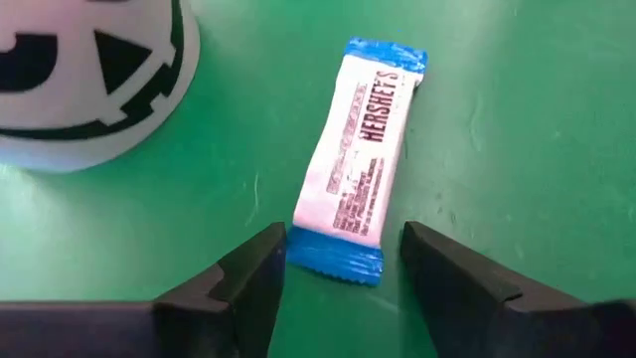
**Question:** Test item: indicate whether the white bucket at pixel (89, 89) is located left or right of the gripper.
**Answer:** Left, as far as I can tell.

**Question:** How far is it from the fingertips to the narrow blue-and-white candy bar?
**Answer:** My estimate: 2.7 centimeters.

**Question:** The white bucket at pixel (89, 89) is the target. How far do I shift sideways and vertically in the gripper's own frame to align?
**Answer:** Move the gripper 8.5 centimeters to the left and 4.8 centimeters up.

